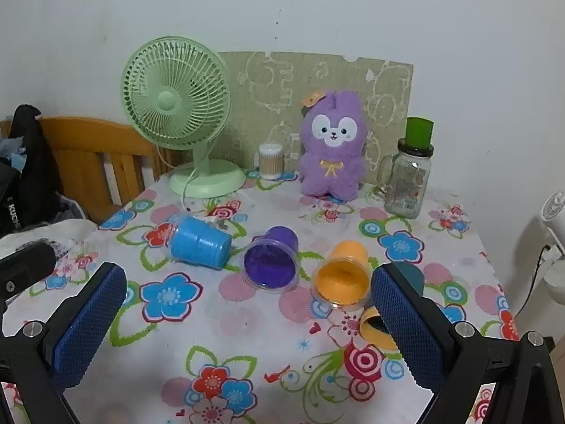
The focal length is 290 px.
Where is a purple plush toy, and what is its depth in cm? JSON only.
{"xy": [334, 131], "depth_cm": 56.1}
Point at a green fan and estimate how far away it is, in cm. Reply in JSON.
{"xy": [174, 88], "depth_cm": 47.8}
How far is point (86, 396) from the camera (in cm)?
21.5
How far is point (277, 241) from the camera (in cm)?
35.4
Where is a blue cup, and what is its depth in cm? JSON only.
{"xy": [196, 241], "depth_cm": 39.5}
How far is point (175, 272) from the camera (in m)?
0.409
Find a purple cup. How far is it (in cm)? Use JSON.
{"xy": [270, 259], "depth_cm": 40.5}
